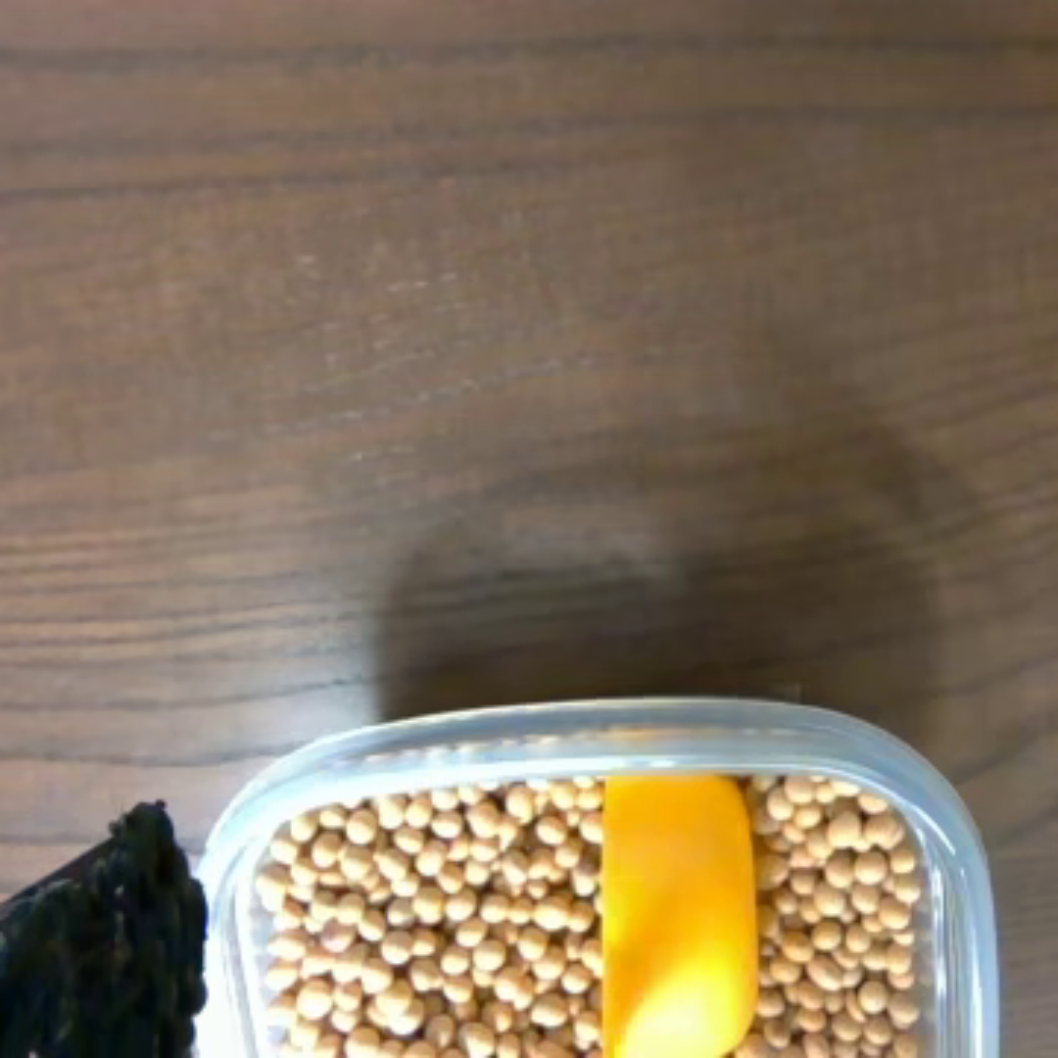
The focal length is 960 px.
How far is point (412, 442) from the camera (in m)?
0.245
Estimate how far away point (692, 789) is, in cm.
19.3
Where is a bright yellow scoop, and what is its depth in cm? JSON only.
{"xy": [680, 847], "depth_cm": 18.9}
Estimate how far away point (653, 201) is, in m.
0.235
